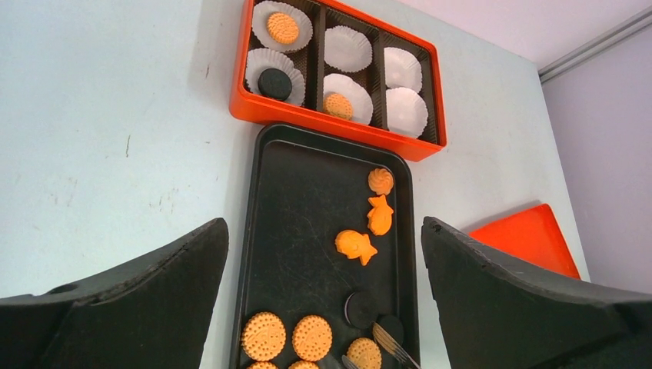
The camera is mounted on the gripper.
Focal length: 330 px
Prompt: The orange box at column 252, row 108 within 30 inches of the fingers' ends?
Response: Yep.

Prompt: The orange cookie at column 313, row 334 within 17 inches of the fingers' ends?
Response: Yep.

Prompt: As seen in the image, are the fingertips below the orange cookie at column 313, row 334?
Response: Nope.

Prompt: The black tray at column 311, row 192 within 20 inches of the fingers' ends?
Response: Yep.

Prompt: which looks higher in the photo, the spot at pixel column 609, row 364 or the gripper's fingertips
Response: The gripper's fingertips.

